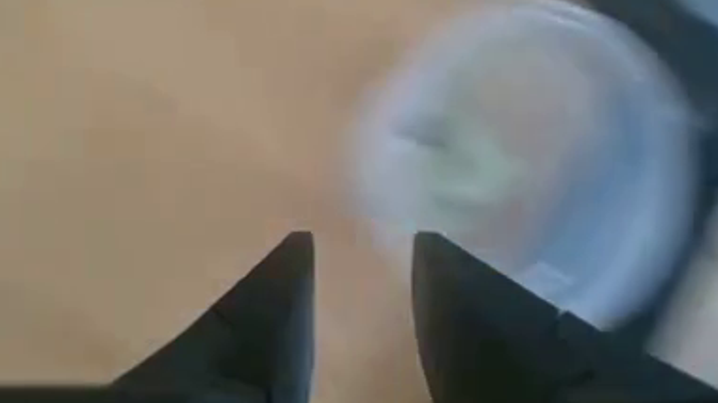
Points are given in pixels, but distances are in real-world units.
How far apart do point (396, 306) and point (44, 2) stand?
0.192 m

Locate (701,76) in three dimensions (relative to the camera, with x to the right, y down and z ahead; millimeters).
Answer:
(161, -60, 302)

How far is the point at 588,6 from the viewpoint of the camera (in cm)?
29.8

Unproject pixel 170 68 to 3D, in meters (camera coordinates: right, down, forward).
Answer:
(-0.075, -0.053, 0.235)

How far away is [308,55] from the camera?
0.255 metres

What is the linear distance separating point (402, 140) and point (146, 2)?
121 mm

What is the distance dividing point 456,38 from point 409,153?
58 millimetres

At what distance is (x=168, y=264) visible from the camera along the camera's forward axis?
241 mm

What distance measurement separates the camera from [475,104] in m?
0.280

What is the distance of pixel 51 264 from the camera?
225mm

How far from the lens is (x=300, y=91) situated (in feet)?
0.836

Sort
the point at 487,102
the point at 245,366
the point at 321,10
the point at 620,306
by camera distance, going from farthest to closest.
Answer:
the point at 620,306
the point at 487,102
the point at 321,10
the point at 245,366

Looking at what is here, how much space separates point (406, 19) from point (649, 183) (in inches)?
5.59

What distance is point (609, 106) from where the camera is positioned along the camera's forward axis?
0.299 meters

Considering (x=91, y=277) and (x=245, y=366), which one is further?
(x=91, y=277)

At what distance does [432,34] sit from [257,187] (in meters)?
0.104

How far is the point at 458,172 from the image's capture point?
27.6 centimetres

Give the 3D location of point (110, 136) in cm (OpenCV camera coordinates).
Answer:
(-9.7, -2.5, 22.9)

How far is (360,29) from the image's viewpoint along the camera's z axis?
26.3cm

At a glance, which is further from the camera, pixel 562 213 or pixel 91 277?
pixel 562 213

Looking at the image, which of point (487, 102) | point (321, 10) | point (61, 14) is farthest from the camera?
point (487, 102)

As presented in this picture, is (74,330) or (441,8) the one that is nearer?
(74,330)

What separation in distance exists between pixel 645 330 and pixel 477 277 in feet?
0.837
